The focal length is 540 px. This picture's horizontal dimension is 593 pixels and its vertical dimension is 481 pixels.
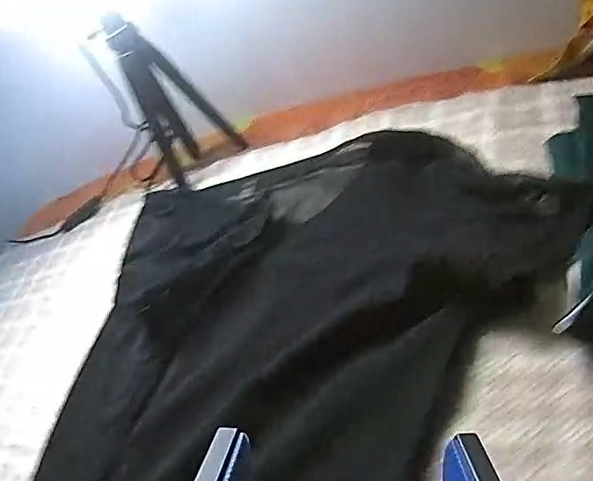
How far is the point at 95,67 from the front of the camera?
61.1 centimetres

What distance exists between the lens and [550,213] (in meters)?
0.28

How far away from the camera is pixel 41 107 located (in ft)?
2.24

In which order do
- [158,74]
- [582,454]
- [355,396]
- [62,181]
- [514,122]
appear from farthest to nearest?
[62,181] > [158,74] > [514,122] > [355,396] > [582,454]

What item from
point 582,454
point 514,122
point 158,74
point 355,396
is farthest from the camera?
point 158,74

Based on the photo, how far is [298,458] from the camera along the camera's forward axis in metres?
0.24

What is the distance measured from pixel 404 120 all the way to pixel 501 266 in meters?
0.23

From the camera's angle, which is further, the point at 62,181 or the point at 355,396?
the point at 62,181

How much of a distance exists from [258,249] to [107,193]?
0.36 m

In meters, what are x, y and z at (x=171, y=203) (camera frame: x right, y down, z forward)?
(-0.121, -0.037, 0.520)

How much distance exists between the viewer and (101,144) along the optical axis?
0.72 metres

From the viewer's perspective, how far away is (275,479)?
236 mm

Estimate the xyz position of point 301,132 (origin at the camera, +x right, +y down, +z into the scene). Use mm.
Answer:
(4, -107, 535)

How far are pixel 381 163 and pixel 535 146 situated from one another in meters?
0.11

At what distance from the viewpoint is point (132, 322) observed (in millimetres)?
413

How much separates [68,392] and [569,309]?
360 mm

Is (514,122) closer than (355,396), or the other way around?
(355,396)

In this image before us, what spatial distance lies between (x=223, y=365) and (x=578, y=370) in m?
0.20

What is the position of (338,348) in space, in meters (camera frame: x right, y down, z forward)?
(0.022, 0.057, 0.284)

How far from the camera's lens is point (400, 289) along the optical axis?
0.926 feet

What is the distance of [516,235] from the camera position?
27.9cm

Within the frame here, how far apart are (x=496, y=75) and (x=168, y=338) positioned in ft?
1.19

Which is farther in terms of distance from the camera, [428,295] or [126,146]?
[126,146]
